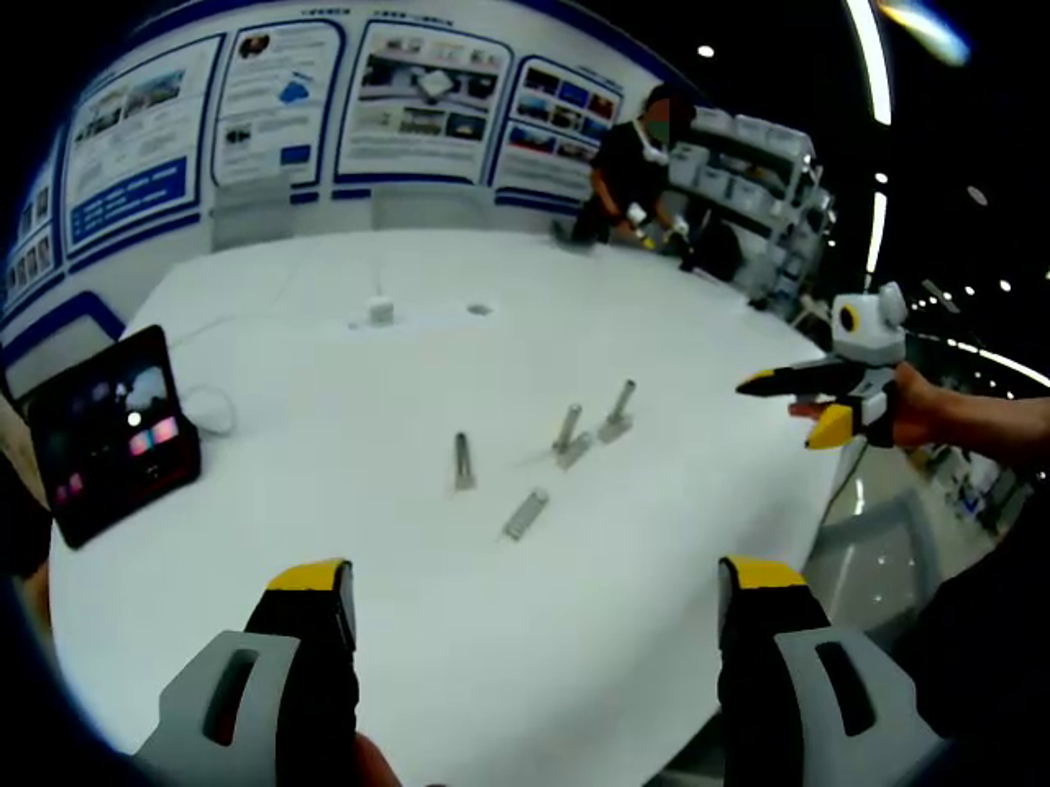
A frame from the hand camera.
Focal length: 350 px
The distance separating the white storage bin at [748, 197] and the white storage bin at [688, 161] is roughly 60.5cm.
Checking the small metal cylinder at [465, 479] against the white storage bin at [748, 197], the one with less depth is the small metal cylinder.
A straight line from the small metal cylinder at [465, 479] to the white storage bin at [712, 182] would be 283.9cm long.
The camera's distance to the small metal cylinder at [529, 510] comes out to 28.4cm.
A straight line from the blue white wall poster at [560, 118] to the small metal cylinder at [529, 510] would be 260.2cm long.
